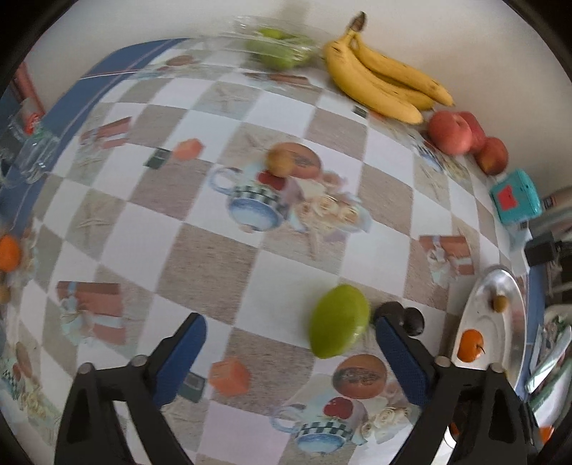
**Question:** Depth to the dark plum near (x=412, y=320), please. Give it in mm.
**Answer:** 153 millimeters

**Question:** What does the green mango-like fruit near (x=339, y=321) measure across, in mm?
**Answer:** 51 millimeters

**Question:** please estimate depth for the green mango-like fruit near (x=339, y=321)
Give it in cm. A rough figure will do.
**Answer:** 13 centimeters

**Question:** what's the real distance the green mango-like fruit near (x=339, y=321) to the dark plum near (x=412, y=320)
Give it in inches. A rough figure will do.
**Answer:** 3 inches

